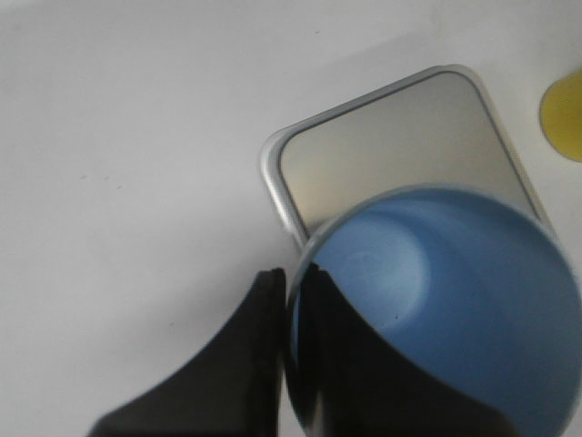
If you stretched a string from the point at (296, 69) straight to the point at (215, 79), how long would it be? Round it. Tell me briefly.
That's roughly 6 cm.
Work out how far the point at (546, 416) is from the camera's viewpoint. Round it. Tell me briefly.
Depth: 13 cm.
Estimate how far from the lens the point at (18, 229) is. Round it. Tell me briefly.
Around 26 cm.
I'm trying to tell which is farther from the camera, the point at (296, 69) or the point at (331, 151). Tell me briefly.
the point at (296, 69)
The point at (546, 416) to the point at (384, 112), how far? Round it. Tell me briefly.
About 18 cm.
